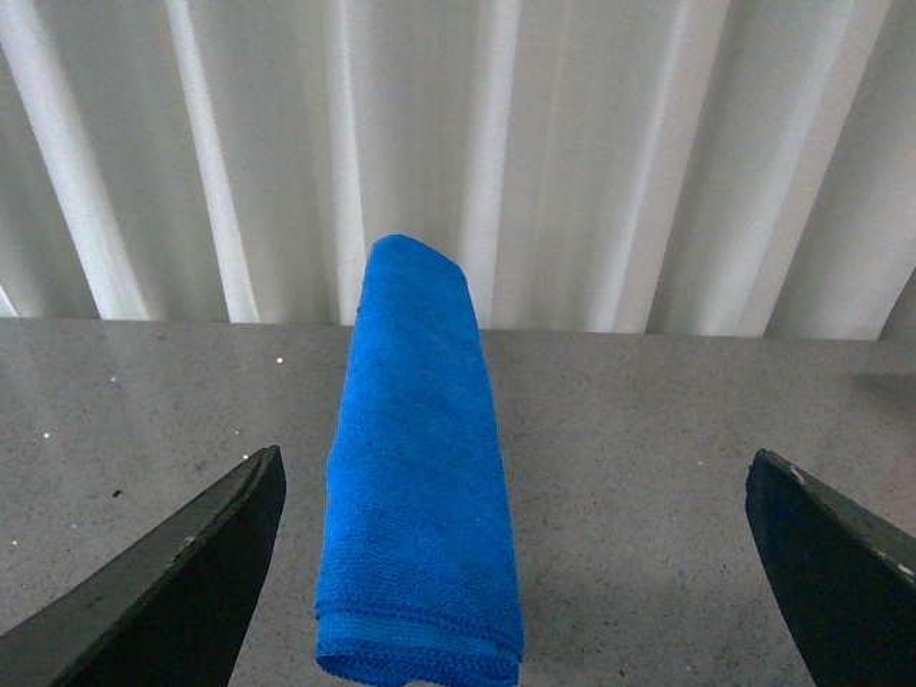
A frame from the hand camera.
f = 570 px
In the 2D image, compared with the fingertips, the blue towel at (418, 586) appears lower.
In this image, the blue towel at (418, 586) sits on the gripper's left.
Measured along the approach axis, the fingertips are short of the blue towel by 0.087 m.
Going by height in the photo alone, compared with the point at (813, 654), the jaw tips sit higher.
